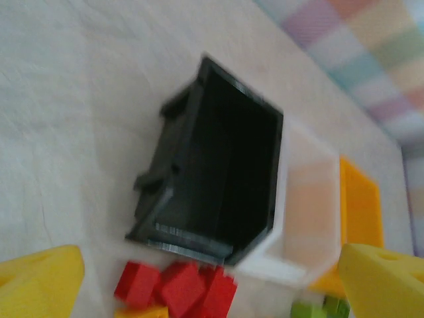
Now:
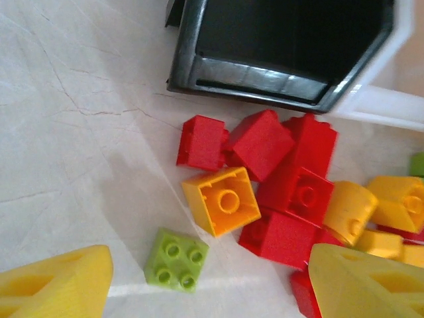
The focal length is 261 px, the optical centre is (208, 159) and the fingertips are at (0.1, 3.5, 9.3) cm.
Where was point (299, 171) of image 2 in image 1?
[206, 313]
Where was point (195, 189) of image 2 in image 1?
out of view
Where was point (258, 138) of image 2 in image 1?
[180, 284]
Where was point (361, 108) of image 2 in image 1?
[256, 268]
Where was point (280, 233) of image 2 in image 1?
out of view
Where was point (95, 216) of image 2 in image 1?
out of view
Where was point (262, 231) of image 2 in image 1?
out of view
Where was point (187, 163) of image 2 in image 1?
[125, 300]
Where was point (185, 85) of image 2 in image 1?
[139, 238]
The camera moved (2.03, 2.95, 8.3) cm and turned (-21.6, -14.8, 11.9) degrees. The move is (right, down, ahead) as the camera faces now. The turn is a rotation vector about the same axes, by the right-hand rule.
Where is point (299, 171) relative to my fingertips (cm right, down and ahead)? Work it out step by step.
Match in image 1: (206, 313)
Lens distortion: small, but the shift is too small to rely on once the turn is undone
Estimated depth ≈ 16.9 cm
Right of the camera = (x − centre x) × depth / focal length = (299 − 208) × 16.9 / 261 = 5.9 cm
Down from the camera = (y − centre y) × depth / focal length = (171 − 159) × 16.9 / 261 = 0.8 cm
From the fingertips = (right, down, depth) − fingertips = (5.9, 0.8, 16.9) − (0.1, 3.5, 9.3) = (5.8, -2.7, 7.6) cm
Between the fingers? no
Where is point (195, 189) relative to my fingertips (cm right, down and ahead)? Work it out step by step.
Match in image 1: out of view, so can't triangulate
Estimated depth ≈ 15.1 cm
Right of the camera = (x − centre x) × depth / focal length = (195 − 208) × 15.1 / 261 = -0.8 cm
Down from the camera = (y − centre y) × depth / focal length = (189 − 159) × 15.1 / 261 = 1.7 cm
From the fingertips = (right, down, depth) − fingertips = (-0.8, 1.7, 15.1) − (0.1, 3.5, 9.3) = (-0.9, -1.8, 5.8) cm
Between the fingers? no
